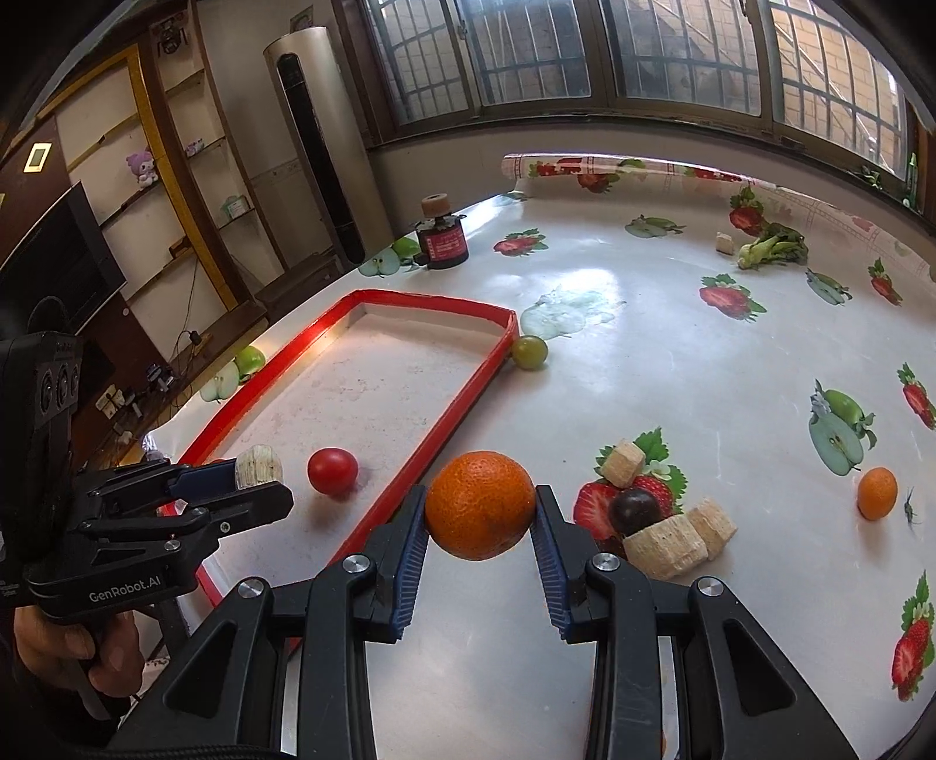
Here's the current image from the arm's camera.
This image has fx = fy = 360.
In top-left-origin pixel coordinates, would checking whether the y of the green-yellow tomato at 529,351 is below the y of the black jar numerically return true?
no
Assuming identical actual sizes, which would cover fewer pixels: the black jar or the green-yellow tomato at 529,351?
the black jar
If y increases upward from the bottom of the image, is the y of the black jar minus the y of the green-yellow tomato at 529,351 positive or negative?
positive
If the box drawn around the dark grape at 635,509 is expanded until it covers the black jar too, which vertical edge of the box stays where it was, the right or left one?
right
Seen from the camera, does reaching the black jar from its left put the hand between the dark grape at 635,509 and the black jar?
no
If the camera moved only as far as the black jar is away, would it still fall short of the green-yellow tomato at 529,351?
no
